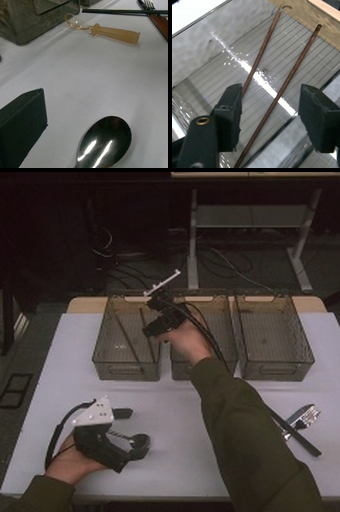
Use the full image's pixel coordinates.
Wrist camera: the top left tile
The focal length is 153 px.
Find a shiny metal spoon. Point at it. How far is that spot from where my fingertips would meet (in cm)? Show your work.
Where the fingertips would meet: at (119, 94), depth ≈ 11.4 cm
Shiny metal spoon: at (105, 143), depth ≈ 13.1 cm
Forward = object depth − fingertip depth = 13.1 − 11.4 = 1.7 cm
Right of the fingertips ≈ -1.1 cm
Down from the fingertips ≈ 4.4 cm
Distance = √(forward² + right² + down²) = √(1.7² + (-1.1)² + 4.4²) = 4.8 cm
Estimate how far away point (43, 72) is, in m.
0.187
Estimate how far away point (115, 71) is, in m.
0.207
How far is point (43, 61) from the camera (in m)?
0.201
